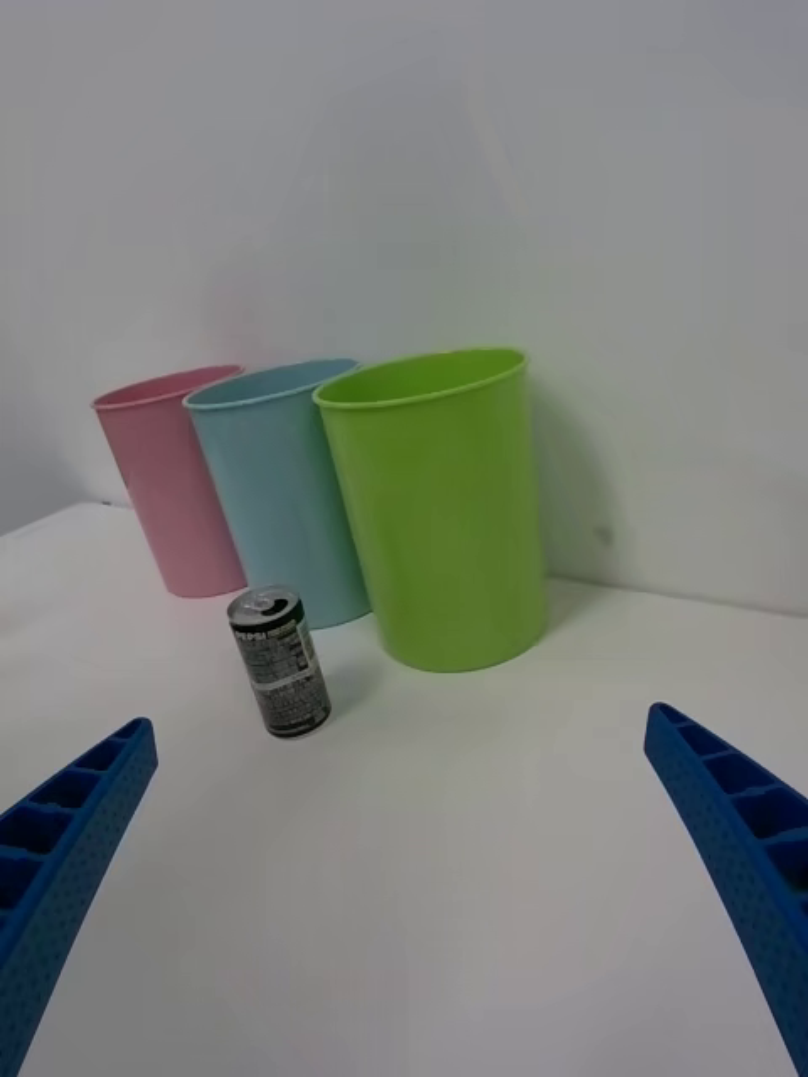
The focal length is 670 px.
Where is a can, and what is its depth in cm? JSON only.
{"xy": [273, 636], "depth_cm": 44.7}
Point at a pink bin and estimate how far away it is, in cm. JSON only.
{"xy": [155, 446], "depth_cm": 65.7}
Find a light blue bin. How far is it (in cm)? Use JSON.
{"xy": [268, 455], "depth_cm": 55.5}
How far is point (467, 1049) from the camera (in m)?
0.281
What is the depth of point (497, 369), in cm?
53.3
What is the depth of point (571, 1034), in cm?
27.9
